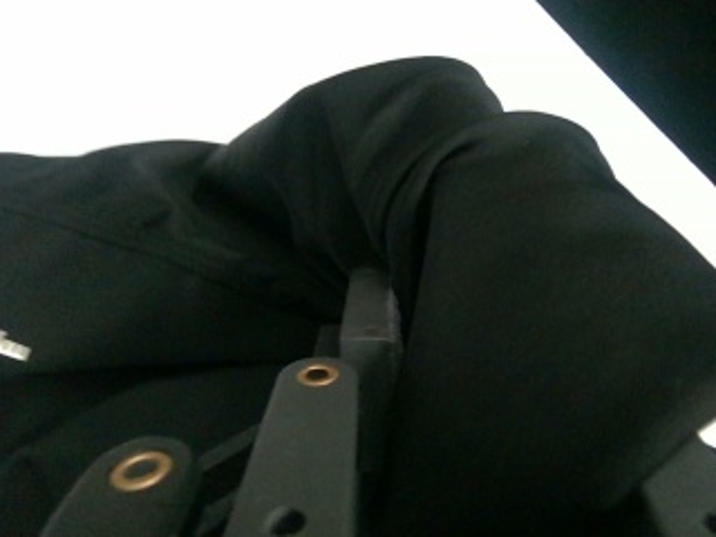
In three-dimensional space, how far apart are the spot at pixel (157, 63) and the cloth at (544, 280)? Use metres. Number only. 0.225
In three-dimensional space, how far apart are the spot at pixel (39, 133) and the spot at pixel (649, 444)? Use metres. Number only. 0.233
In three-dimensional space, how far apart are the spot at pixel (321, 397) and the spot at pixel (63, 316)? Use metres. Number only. 0.144
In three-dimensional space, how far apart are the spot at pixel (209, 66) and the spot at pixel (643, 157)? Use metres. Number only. 0.312
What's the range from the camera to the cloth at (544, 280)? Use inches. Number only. 3.0
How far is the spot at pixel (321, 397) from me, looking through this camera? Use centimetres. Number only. 6.9
